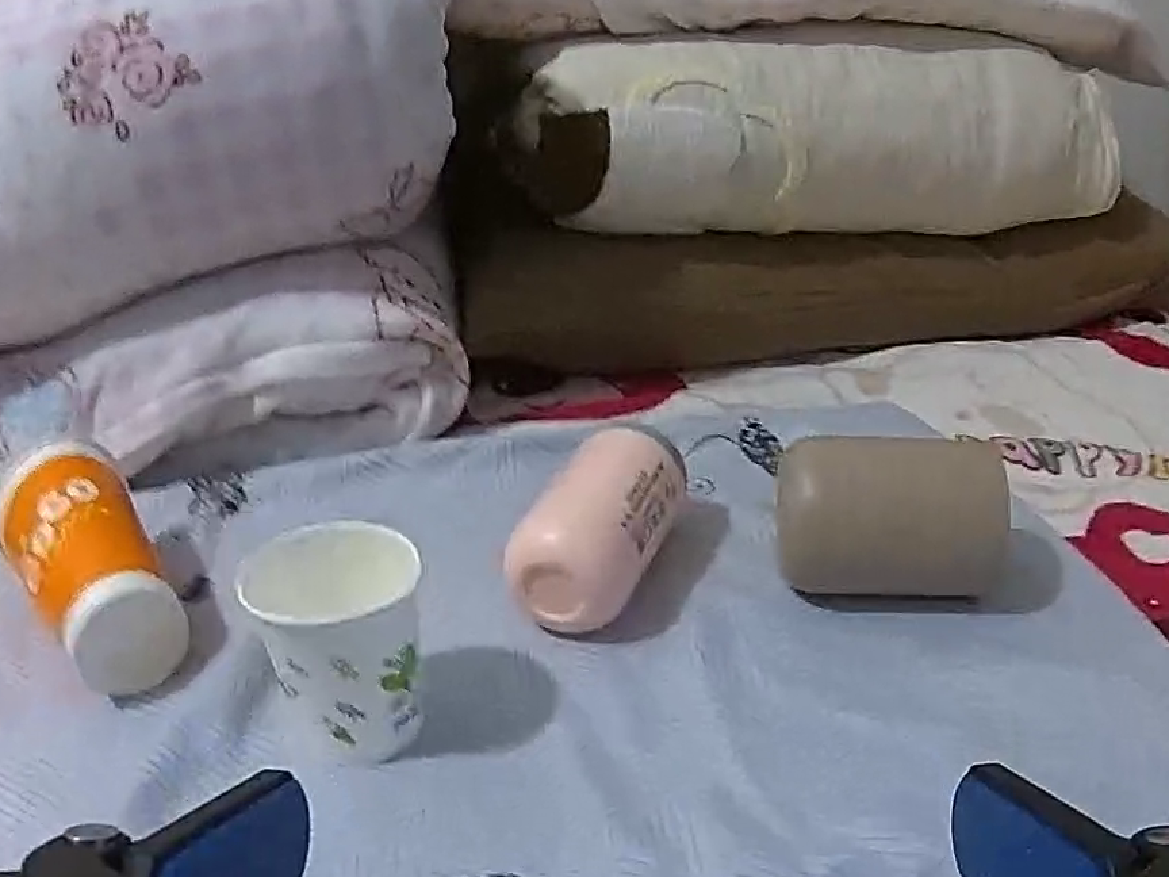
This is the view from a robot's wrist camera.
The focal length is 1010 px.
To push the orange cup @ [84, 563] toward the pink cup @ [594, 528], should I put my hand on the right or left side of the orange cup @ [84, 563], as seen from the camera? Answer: Left
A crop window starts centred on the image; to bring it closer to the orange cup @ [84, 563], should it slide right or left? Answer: Left
